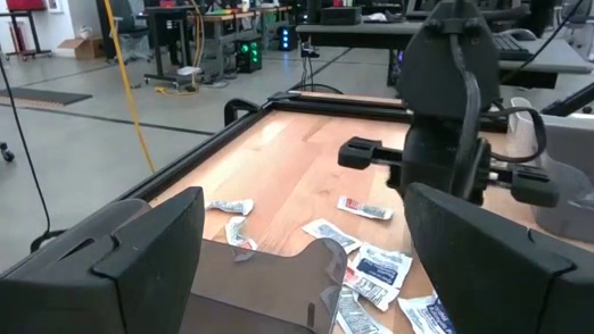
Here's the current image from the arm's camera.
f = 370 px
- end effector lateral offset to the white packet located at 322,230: Right 4.7 centimetres.
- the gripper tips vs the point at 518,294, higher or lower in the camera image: Higher.
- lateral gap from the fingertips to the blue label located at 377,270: Right 8.8 centimetres.
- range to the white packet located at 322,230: 39.6 centimetres.
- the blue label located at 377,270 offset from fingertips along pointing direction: 17.5 centimetres.
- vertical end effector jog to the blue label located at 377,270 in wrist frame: Down 17.6 centimetres.
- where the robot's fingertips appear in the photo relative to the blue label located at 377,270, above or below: Above.
